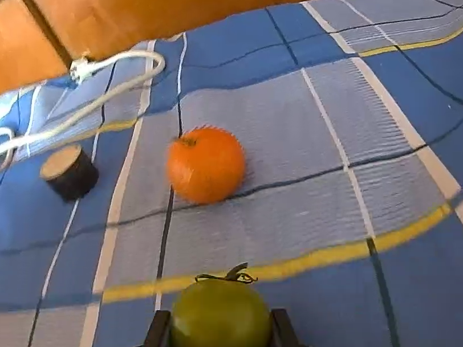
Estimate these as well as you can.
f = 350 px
> After turning this image 90 degrees to the right, is the cloth seen at 456,205 in the bottom or top half?
[A] bottom
[B] top
A
> If you swept your eyes up from the bottom edge of the picture, which of the green fruit seen at 222,323 or the orange seen at 206,161 would you come to first?
[A] the orange
[B] the green fruit
B
> Moving straight from the camera at a steady speed, which of the green fruit seen at 222,323 or the orange seen at 206,161 would be reached sooner?
[A] the green fruit
[B] the orange
A
> In a camera coordinate system whose z axis points into the scene, would the orange seen at 206,161 sit at a higher z than the green fruit seen at 222,323?
[A] no
[B] yes
B
